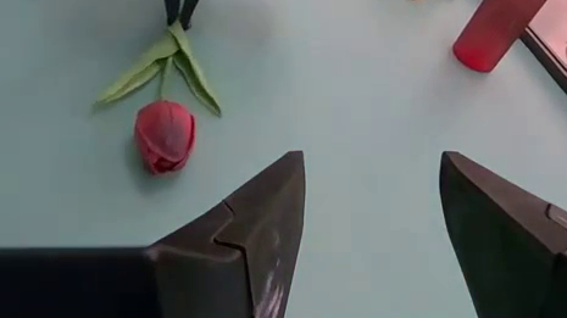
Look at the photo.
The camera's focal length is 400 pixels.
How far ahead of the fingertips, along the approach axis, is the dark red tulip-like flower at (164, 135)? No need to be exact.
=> 0.10 m
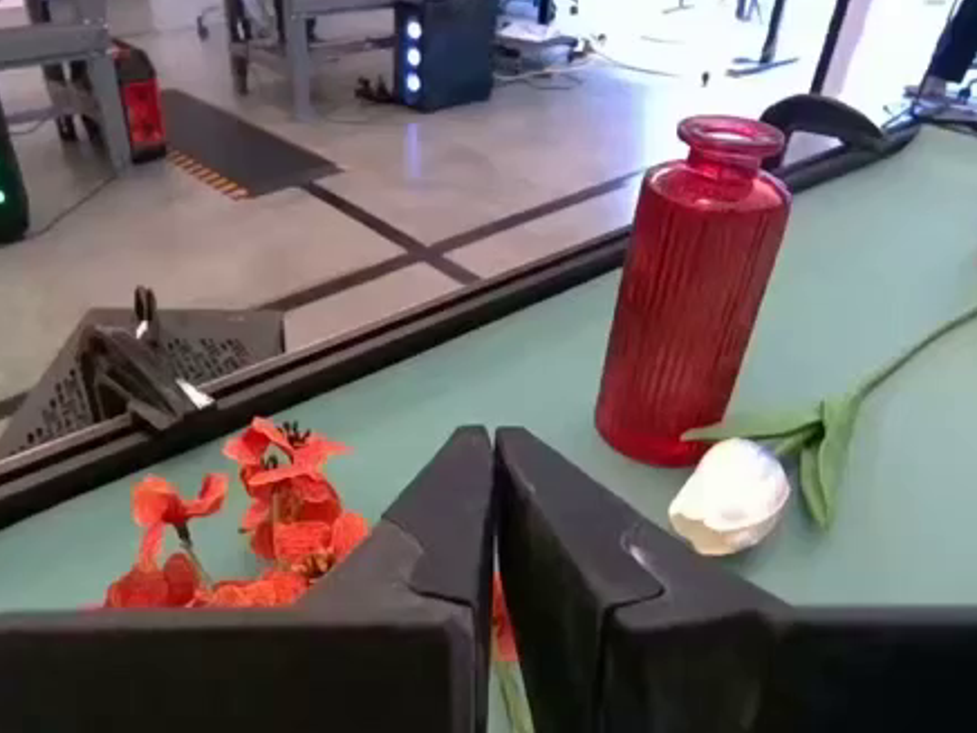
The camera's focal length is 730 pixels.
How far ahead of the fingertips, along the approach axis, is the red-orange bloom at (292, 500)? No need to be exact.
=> 0.08 m
